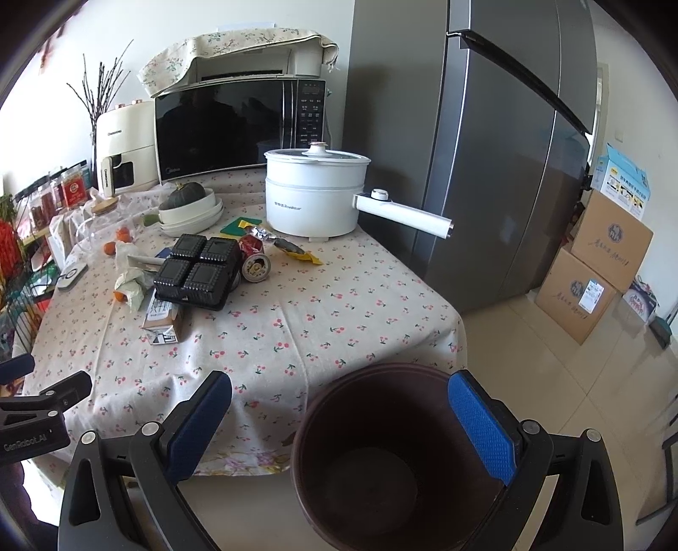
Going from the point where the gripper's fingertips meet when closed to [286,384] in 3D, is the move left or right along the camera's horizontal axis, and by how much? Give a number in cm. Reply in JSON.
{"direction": "left", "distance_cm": 5.9}

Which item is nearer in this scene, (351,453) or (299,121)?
(351,453)

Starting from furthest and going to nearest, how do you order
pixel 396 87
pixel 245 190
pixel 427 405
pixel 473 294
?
pixel 473 294
pixel 245 190
pixel 396 87
pixel 427 405

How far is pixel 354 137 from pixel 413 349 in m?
0.763

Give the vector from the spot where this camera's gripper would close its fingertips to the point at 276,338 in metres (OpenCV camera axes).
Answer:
(-0.079, 0.013, 0.177)

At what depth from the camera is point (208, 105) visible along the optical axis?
44.5cm

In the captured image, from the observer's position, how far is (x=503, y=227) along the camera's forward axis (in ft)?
2.031

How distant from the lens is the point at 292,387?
268mm

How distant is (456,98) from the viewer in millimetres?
366

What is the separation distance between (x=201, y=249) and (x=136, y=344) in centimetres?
17.0

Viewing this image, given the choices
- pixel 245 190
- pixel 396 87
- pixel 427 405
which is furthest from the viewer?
pixel 245 190

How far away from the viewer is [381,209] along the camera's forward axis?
49.1 cm

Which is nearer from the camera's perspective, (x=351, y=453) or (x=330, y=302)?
(x=330, y=302)

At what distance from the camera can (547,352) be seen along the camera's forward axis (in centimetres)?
72.4

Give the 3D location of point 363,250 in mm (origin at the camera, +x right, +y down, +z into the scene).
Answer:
(46, -97, 529)

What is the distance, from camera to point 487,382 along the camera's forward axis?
63.0cm

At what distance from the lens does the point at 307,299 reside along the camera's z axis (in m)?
0.380

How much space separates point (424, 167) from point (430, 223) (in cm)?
17.2

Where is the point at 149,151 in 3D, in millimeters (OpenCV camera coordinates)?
(-554, -426, 515)

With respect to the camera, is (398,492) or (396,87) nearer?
(398,492)

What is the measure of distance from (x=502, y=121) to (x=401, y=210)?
341mm

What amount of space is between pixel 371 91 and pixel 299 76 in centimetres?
25.1

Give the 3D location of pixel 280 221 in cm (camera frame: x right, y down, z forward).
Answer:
(-12.7, -16.3, 52.3)

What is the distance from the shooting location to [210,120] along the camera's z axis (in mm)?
474

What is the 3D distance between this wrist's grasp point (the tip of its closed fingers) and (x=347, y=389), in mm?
197

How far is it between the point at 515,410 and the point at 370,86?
3.411 feet

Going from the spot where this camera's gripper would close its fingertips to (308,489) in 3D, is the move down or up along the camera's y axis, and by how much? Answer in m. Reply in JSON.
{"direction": "down", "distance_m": 0.157}
